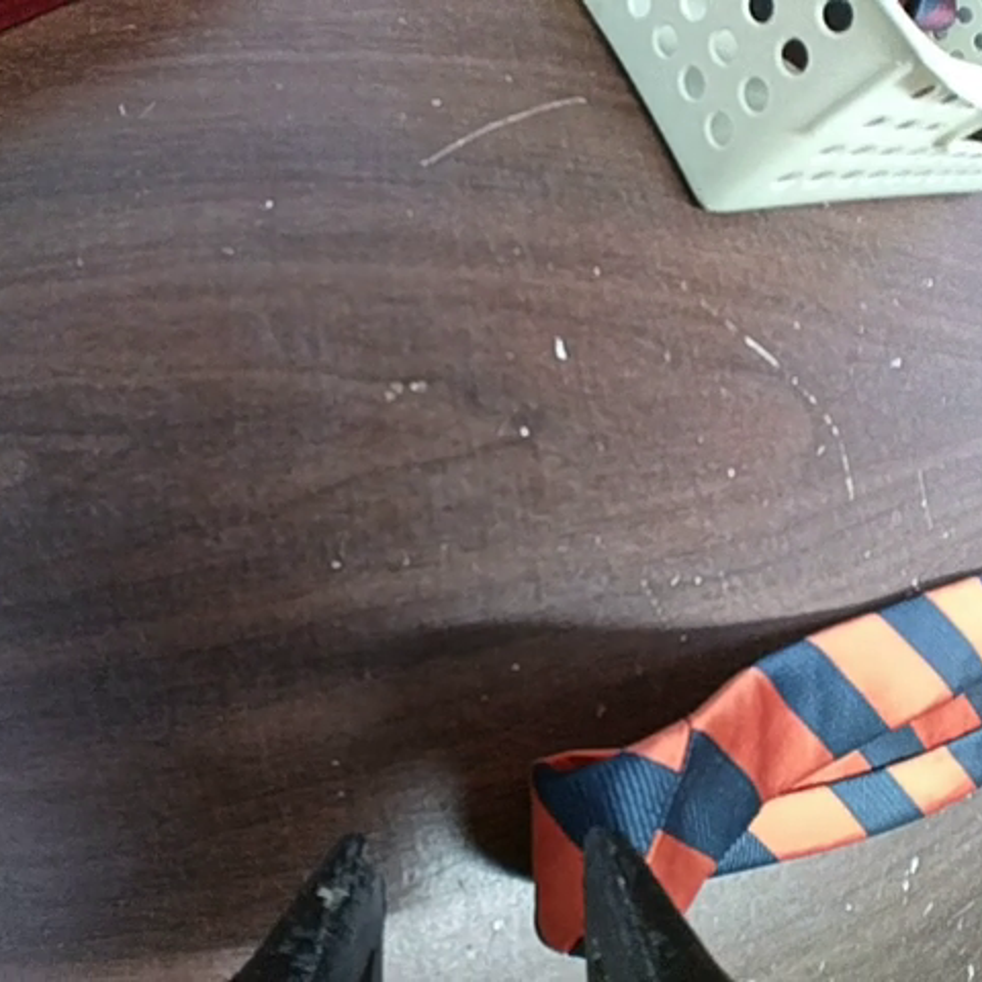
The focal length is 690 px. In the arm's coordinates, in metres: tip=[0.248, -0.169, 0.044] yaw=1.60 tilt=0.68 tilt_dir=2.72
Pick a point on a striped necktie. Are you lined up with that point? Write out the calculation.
Striped necktie: pixel (890, 715)
Where the gripper would land, going straight down: (424, 804)
Gap right in the image ≈ 0.124 m
Gap up in the image ≈ 0.007 m
Image right, in the arm's axes = (cos(yaw), sin(yaw)) = (cos(1.60), sin(1.60)) = (-0.029, 1.000)
Image up, in the arm's axes = (-sin(yaw), cos(yaw)) = (-1.000, -0.029)
Move = gap right * image right + gap up * image up = 0.124 * (-0.029, 1.000) + 0.007 * (-1.000, -0.029) = (-0.011, 0.124) m
Goal = tip + move = (0.248, -0.169) + (-0.011, 0.124) = (0.237, -0.045) m
Length of the move = sqrt((-0.011)^2 + 0.124^2) = 0.124 m
Lined up (within 0.02 m)? 0.124 >= 0.02, so no
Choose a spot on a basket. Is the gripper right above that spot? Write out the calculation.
Basket: pixel (790, 101)
Where the gripper would land, going straight down: (424, 804)
Gap right in the image ≈ 0.066 m
Gap up in the image ≈ 0.144 m
Image right, in the arm's axes = (cos(yaw), sin(yaw)) = (cos(1.60), sin(1.60)) = (-0.029, 1.000)
Image up, in the arm's axes = (-sin(yaw), cos(yaw)) = (-1.000, -0.029)
Move = gap right * image right + gap up * image up = 0.066 * (-0.029, 1.000) + 0.144 * (-1.000, -0.029) = (-0.146, 0.062) m
Goal = tip + move = (0.248, -0.169) + (-0.146, 0.062) = (0.102, -0.107) m
Length of the move = sqrt((-0.146)^2 + 0.062^2) = 0.159 m
Lined up (within 0.02 m)? 0.159 >= 0.02, so no
